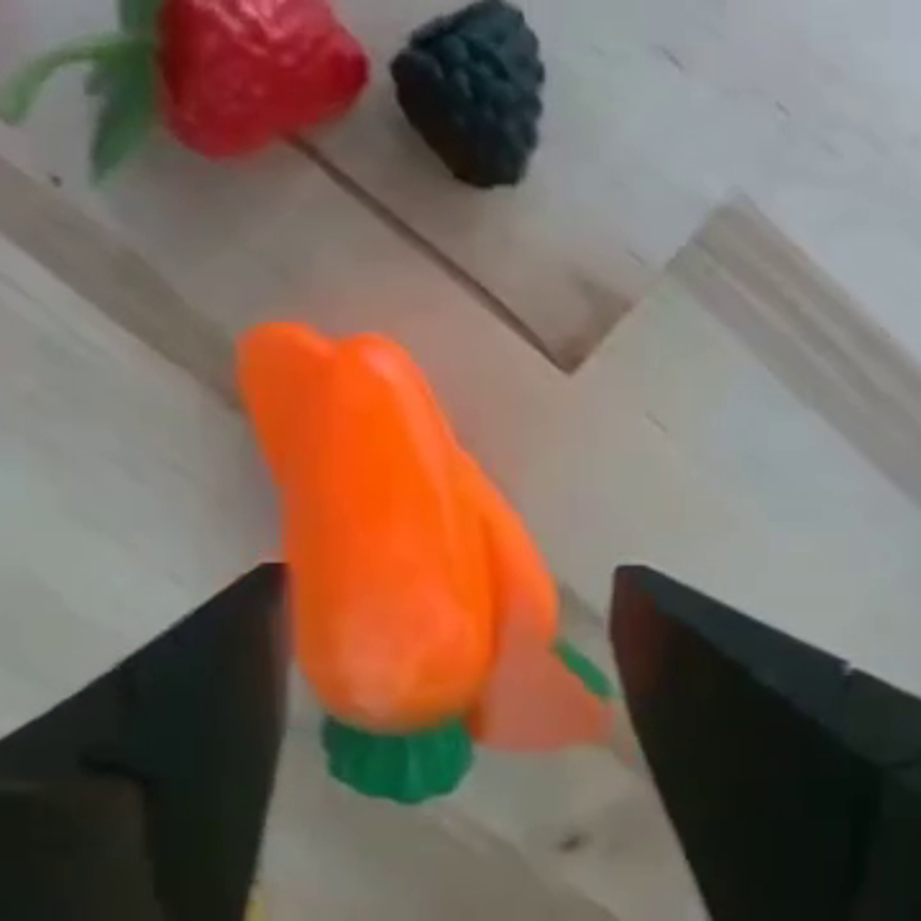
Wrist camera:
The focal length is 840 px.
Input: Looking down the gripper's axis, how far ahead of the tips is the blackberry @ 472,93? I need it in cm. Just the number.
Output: 4
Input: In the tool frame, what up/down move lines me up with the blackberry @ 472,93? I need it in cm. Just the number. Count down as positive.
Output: -6
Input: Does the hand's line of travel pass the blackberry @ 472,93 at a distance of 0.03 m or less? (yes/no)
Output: No
